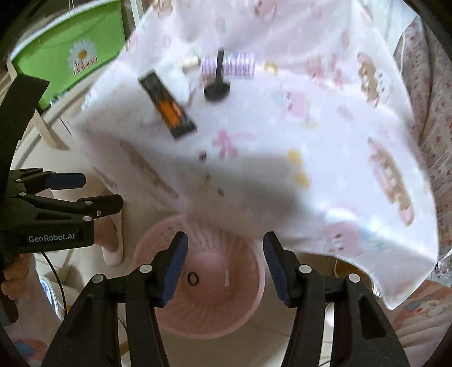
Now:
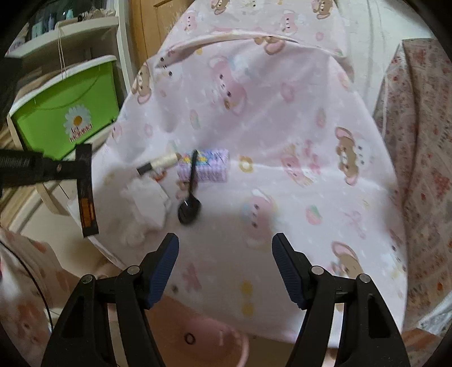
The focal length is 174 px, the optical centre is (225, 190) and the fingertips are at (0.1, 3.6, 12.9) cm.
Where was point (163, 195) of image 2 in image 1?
[187, 81]
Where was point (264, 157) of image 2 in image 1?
[290, 64]
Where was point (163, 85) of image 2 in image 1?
out of view
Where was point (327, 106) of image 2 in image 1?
[351, 31]
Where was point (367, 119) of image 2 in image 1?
[386, 54]
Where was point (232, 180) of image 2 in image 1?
[259, 79]
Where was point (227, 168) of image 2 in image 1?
[254, 67]
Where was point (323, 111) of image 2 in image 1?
[347, 34]
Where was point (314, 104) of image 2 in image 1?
[339, 26]
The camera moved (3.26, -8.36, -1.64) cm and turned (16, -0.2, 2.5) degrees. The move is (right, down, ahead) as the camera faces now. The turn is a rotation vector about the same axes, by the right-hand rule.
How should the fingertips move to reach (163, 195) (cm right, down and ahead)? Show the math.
Same point in image 1: (187, 81)
Lens distortion: too large to triangulate
Depth by eye ≈ 22.0 cm
Right of the camera ≈ -8.2 cm
Down from the camera ≈ 0.6 cm
From the fingertips = (right, down, depth) − fingertips = (-8.2, 0.6, 22.0) − (0.1, 3.6, 12.9) = (-8.3, -3.0, 9.1) cm
Between the fingers? no
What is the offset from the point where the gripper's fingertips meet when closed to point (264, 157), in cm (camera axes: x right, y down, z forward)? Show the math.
Same point in image 1: (290, 64)
Lens distortion: too large to triangulate
Depth by eye ≈ 26.5 cm
Right of the camera ≈ 6.0 cm
Down from the camera ≈ -5.2 cm
From the fingertips = (right, down, depth) − fingertips = (6.0, -5.2, 26.5) − (0.1, 3.6, 12.9) = (5.9, -8.8, 13.6) cm
Between the fingers? no
